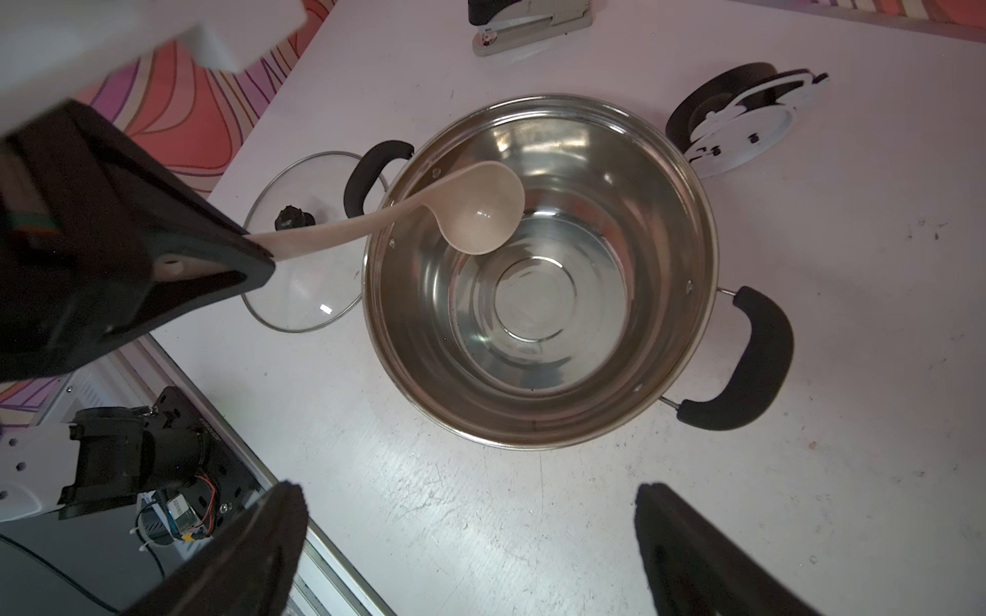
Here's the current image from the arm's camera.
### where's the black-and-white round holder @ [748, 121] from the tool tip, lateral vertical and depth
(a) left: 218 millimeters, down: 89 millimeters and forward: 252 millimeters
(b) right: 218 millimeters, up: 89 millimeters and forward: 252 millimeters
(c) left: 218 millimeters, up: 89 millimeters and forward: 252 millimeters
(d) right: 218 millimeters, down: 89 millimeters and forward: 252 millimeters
b

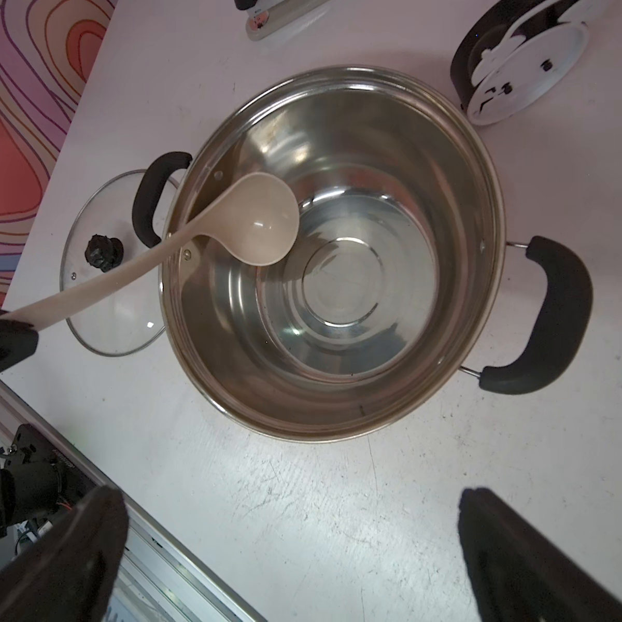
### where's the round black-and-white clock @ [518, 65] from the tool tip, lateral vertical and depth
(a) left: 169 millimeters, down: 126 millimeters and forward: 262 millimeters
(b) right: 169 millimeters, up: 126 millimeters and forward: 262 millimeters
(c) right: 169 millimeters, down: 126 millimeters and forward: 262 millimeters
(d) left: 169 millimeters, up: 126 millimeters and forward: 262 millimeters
b

